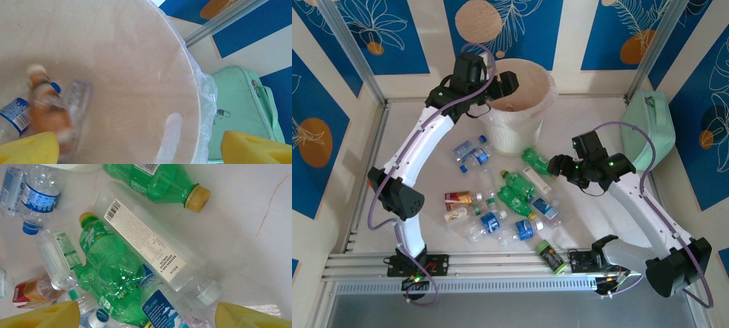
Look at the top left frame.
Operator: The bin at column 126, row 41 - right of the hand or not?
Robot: no
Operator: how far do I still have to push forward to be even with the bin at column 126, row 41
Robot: 0.213 metres
